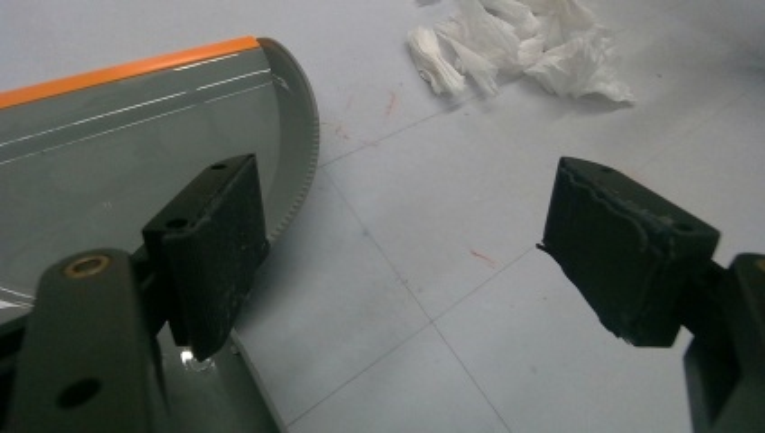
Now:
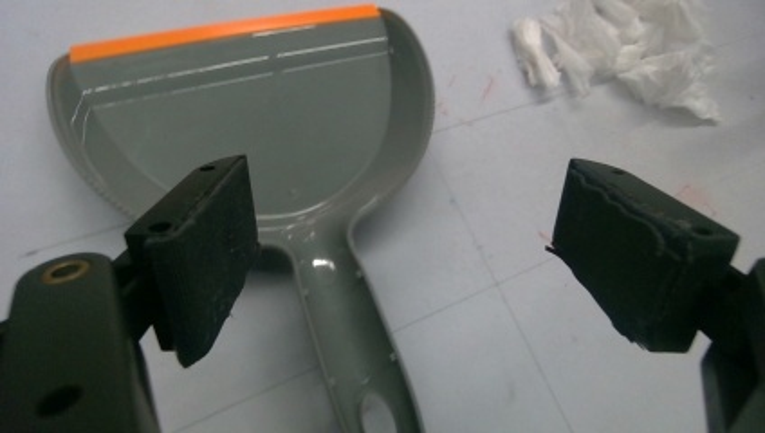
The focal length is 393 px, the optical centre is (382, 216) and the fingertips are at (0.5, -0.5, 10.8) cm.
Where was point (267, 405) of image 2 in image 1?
out of view
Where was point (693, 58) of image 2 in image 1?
[592, 41]
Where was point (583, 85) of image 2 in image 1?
[490, 85]
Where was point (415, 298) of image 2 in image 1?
[334, 360]
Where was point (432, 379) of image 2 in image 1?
out of view
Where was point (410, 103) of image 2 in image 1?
[299, 132]
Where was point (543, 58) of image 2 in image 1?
[444, 64]
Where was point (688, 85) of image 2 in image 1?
[594, 69]
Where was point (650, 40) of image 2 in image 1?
[548, 32]
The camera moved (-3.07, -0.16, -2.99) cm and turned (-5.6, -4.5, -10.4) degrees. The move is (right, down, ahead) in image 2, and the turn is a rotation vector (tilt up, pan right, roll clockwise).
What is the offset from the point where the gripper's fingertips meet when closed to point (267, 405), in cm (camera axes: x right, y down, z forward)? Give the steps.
In image 1: out of view, so can't triangulate
Depth by eye: about 16.1 cm
Right of the camera = (x - centre x) * depth / focal length = (267 - 382) * 16.1 / 393 = -4.7 cm
Down from the camera = (y - centre y) * depth / focal length = (405 - 216) * 16.1 / 393 = 7.7 cm
Offset = (right, down, depth) - fingertips = (-4.7, 7.7, 16.1) - (0.5, -0.5, 10.8) = (-5.2, 8.2, 5.3) cm
Between the fingers? no
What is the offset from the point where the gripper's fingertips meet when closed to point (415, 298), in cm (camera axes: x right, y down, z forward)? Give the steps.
In image 1: (334, 360)
Lens distortion: small
With the camera's turn undone = (334, 360) rotated by (5.6, 4.5, 10.4) degrees = (345, 309)
Disparity in x = 345 - 415 = -70 px
Pixels from centre = 345 - 382 = -37 px
Depth = (focal length * move right - pixels from centre * move ahead) / disparity = (393 * (-3.07) - (-37) * (-2.99)) / (-70) = (-1206.51 - 110.63) / (-70) = -1317.14 / (-70) = 18.8 cm
Right of the camera = (x - centre x) * depth / focal length = (415 - 382) * 18.8 / 393 = 1.6 cm
Down from the camera = (y - centre y) * depth / focal length = (298 - 216) * 18.8 / 393 = 3.9 cm
Offset = (right, down, depth) - fingertips = (1.6, 3.9, 18.8) - (0.5, -0.5, 10.8) = (1.1, 4.4, 8.0) cm
Between the fingers? no
